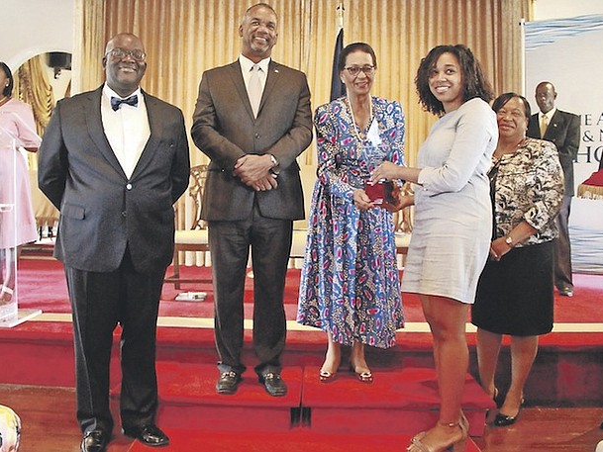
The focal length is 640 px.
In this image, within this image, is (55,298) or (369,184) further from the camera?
(55,298)

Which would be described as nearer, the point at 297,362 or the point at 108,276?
the point at 108,276

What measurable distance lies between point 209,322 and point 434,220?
1.50 metres

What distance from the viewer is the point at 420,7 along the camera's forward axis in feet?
19.2

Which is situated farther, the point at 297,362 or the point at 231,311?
the point at 297,362

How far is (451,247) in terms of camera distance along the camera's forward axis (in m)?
2.14

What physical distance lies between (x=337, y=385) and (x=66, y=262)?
1.18 meters

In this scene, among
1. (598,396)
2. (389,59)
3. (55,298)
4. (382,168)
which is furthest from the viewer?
(389,59)

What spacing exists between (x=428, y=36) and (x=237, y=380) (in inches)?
168

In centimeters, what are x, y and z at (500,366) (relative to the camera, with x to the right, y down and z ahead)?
(93, 65, 298)

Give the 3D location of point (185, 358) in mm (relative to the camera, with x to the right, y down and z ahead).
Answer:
(-551, 630, 3037)

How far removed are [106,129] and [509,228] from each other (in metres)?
1.62

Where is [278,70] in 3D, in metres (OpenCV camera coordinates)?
(-0.09, -0.62, 2.54)

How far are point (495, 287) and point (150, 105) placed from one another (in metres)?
1.57

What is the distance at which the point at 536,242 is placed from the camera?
262 cm

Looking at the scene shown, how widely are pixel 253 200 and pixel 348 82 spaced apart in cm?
59

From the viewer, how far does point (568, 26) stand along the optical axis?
3.09 metres

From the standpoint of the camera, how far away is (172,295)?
4.47 m

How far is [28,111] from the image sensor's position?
3658mm

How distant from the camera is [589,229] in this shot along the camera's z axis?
2.62m

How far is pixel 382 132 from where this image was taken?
257cm

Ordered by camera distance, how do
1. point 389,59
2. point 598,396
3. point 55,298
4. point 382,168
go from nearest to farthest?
point 382,168 < point 598,396 < point 55,298 < point 389,59

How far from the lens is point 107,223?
2240mm
